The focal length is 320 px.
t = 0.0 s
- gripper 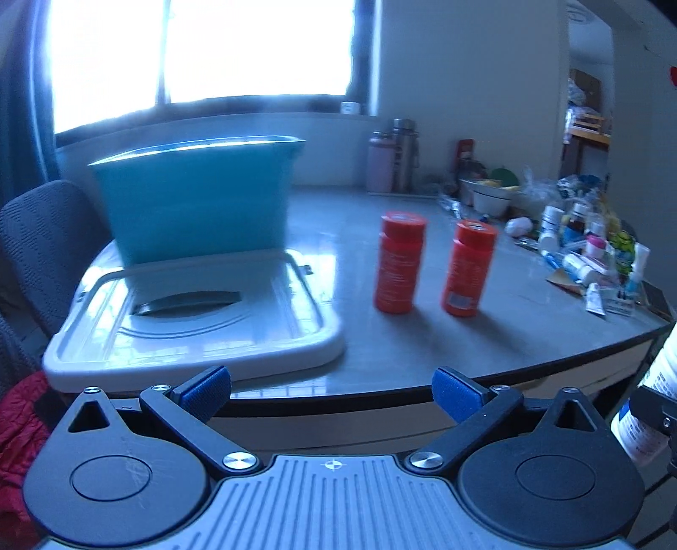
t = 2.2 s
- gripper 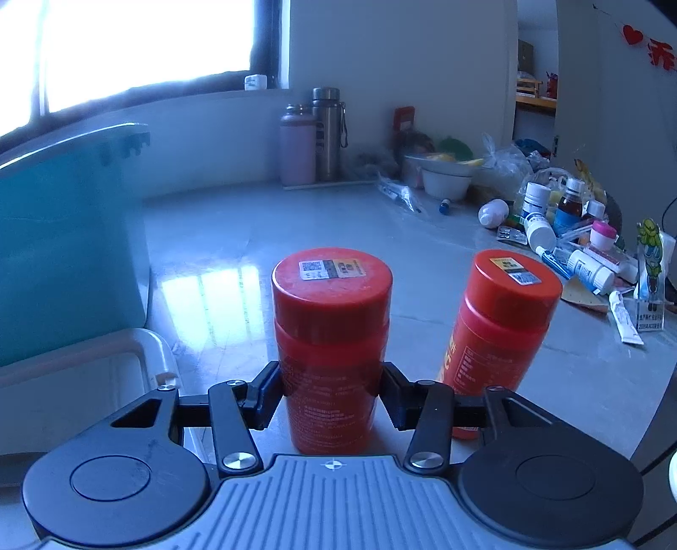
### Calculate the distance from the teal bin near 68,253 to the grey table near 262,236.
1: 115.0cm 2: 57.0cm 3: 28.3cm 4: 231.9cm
3

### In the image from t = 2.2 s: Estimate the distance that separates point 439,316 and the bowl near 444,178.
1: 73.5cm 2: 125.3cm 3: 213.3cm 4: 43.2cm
4

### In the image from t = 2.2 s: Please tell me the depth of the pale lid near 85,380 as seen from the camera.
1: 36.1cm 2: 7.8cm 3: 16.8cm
3

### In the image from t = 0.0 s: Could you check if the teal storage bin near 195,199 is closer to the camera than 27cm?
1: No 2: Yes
1

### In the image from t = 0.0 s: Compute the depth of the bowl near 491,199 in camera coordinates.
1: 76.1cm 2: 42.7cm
1

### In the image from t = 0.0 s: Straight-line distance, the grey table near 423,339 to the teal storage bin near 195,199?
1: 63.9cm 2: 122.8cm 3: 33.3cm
3

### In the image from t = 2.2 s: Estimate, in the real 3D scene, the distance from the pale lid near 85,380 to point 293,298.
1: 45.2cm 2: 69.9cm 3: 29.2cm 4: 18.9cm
4

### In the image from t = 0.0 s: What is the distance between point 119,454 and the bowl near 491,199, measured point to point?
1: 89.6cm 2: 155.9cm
1

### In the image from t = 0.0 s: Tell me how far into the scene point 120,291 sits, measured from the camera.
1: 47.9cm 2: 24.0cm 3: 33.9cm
3

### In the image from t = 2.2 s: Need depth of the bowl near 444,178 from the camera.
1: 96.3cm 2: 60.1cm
2

